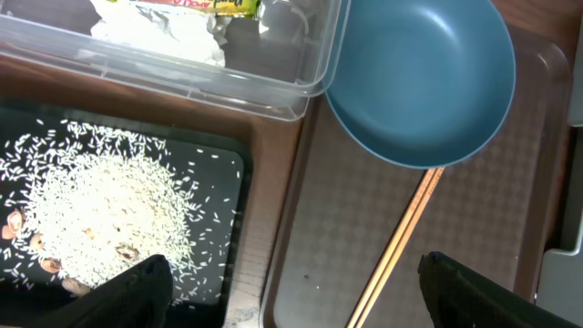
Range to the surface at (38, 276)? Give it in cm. about 28.0 centimeters
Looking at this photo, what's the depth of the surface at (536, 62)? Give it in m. about 0.357 meters
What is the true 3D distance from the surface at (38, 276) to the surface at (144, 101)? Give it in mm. about 195 millimeters
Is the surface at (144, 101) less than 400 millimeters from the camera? yes
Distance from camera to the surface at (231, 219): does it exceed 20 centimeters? yes
